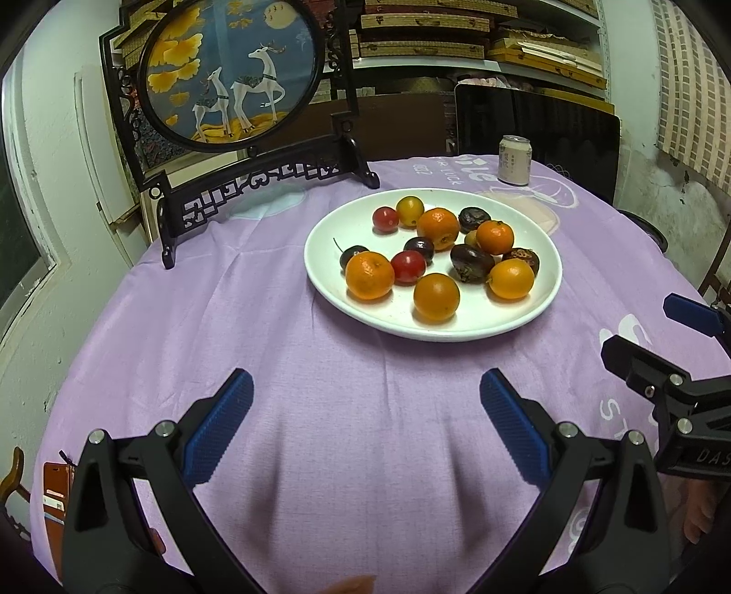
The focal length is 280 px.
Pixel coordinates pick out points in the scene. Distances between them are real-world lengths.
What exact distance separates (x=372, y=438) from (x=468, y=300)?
0.460ft

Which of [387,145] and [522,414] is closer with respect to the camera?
[522,414]

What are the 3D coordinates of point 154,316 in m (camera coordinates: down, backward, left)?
(0.032, -0.269, 0.255)

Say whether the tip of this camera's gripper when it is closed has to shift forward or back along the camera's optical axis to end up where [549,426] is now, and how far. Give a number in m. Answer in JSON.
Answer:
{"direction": "back", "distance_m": 0.063}

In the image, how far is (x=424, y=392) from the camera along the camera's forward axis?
0.591ft

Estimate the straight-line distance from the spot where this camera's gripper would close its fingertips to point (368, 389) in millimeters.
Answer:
66

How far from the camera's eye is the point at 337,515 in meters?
0.121

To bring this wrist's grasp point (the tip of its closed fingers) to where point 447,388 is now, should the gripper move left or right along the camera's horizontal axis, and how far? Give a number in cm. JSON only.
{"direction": "right", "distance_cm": 5.6}

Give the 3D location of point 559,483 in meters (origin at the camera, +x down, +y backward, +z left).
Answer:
(0.047, -0.044, -0.048)

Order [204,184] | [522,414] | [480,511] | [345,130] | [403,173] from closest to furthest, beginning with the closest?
[522,414]
[480,511]
[204,184]
[345,130]
[403,173]

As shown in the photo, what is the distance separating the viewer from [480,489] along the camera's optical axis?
0.123 meters

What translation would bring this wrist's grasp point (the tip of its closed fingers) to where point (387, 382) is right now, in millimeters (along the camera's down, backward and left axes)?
(30, -59, -16)

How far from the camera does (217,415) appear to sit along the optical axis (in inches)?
3.09

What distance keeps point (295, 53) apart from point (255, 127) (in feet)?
0.475

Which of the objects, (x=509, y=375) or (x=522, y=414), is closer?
(x=522, y=414)

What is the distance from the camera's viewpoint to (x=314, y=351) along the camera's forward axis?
0.215 metres

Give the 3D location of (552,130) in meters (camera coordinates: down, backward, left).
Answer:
(-0.694, -0.871, -0.812)

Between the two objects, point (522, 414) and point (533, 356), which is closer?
point (522, 414)

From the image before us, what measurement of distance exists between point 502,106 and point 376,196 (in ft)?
3.089

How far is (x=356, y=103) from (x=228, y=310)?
1.353 feet

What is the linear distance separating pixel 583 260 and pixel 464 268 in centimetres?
17.8

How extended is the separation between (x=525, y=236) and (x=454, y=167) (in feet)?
1.058

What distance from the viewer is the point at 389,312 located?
229 mm

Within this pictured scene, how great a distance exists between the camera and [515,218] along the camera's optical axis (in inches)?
11.68

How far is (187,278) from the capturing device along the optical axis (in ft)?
1.062

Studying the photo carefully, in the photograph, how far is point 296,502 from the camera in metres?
0.128

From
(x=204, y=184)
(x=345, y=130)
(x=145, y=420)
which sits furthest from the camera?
(x=345, y=130)
